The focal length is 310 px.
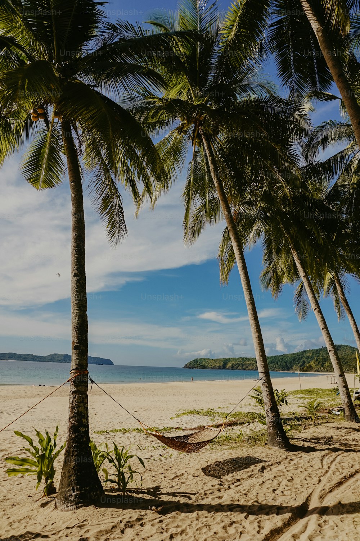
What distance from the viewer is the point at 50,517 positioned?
3428mm

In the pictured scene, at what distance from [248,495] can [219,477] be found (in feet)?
2.32

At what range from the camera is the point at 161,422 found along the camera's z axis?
9672mm

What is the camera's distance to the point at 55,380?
125 feet

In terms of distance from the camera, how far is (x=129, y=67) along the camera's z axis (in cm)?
476

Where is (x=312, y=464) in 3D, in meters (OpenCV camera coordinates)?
(2.13, 3.11, 5.05)

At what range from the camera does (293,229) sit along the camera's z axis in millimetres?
8430

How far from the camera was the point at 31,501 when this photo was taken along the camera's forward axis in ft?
13.0

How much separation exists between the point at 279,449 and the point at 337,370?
3368 millimetres

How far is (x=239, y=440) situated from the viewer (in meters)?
6.73

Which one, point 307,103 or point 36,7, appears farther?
point 307,103

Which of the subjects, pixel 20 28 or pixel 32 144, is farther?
pixel 32 144

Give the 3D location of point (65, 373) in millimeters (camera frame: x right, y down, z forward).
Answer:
(-21458, 19295, 59031)

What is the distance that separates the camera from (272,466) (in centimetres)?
499

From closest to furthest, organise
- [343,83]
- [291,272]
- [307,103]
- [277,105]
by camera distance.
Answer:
[343,83], [277,105], [307,103], [291,272]

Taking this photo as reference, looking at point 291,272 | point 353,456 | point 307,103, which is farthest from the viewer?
point 291,272

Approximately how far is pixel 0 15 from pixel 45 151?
1.98 metres

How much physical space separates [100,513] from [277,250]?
27.8 ft

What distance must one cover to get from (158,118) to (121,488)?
24.9ft

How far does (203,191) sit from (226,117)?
2.49 metres

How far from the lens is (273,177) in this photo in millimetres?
7418

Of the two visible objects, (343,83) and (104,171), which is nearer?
(343,83)

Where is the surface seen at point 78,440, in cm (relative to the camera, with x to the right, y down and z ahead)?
(-122, 204, 377)
